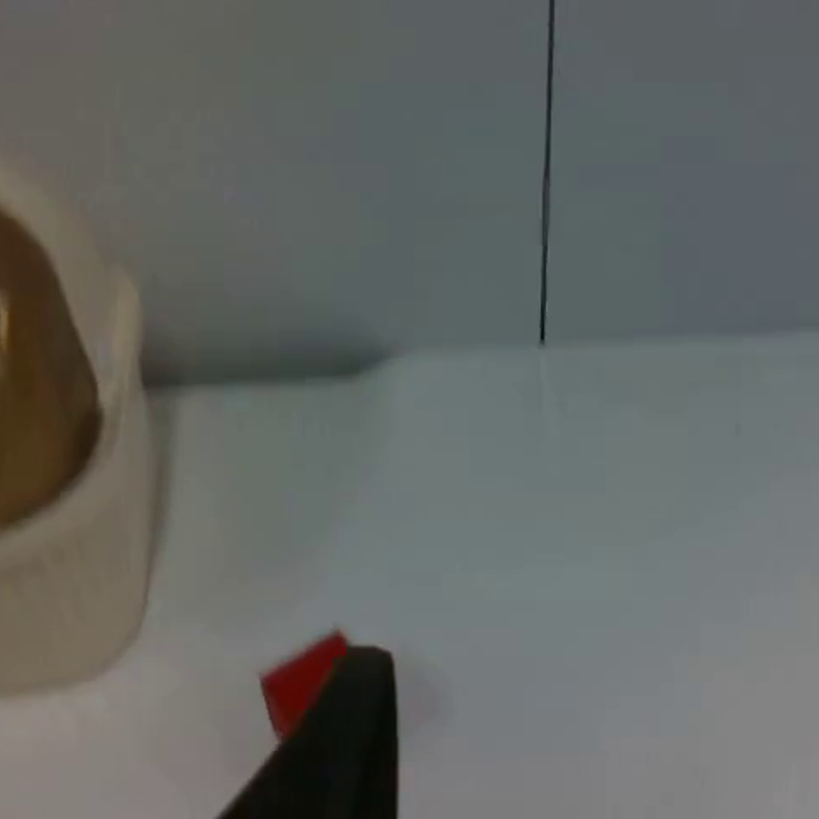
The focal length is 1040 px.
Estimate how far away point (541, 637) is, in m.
0.585
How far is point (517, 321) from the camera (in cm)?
81.2
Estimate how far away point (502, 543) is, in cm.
64.2
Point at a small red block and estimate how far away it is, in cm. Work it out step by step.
Position in the image: (292, 686)
Opposite edges: (270, 711), (336, 631)
Apparent size = √((336 − 270)² + (711 − 631)²) = 104 px
Real size ≈ 5.1 cm
Depth = focal length × real size / apparent size = 1040 × 5.1 / 104 = 51.0 cm
